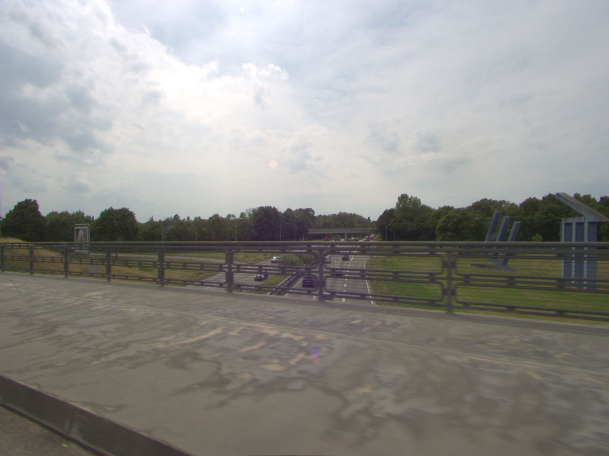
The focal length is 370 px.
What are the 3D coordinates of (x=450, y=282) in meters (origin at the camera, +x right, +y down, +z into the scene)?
(2.18, 0.79, 5.69)

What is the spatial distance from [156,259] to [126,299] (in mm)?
1758

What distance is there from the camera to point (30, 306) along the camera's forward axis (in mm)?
6809

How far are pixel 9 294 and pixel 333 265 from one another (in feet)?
24.2

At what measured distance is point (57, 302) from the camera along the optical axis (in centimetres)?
713

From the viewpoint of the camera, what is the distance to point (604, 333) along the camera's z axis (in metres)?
31.6

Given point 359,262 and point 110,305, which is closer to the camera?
point 359,262

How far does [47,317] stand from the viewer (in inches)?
233

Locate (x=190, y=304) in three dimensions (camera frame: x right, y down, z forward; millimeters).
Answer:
(-2094, 1358, 6776)

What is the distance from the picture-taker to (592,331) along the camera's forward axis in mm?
32349

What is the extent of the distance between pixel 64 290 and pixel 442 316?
117 ft

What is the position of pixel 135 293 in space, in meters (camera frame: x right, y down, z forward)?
(-3.71, 1.39, 8.02)

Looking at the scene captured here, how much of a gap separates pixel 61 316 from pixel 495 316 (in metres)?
40.6

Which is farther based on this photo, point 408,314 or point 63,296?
point 408,314

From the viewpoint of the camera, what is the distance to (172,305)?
672 cm

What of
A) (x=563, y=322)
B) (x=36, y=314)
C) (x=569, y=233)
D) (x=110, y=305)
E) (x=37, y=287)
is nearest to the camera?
(x=36, y=314)

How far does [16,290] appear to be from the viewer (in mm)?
8600

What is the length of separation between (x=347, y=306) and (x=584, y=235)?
41036 millimetres

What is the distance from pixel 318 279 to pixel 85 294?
5.21 m

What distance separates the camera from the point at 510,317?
3850cm

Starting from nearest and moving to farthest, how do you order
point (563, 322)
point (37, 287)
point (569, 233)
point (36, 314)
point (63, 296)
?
point (36, 314) < point (63, 296) < point (37, 287) < point (563, 322) < point (569, 233)

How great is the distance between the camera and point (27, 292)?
8349 mm

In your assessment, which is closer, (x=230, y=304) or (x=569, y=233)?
(x=230, y=304)
